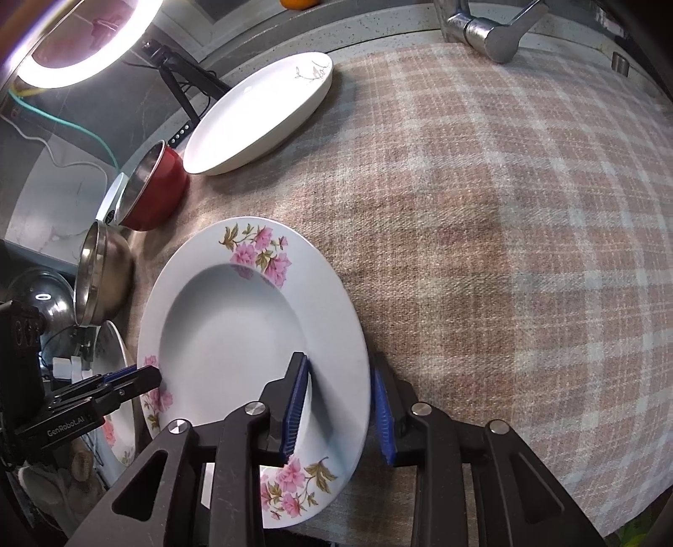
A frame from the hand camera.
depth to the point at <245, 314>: 15.9 cm
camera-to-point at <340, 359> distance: 11.0 cm
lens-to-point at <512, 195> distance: 11.5 cm
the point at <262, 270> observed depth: 14.2 cm
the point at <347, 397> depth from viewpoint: 10.5 cm
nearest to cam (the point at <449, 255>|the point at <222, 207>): the point at <449, 255>
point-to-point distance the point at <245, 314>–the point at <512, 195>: 17.7 cm
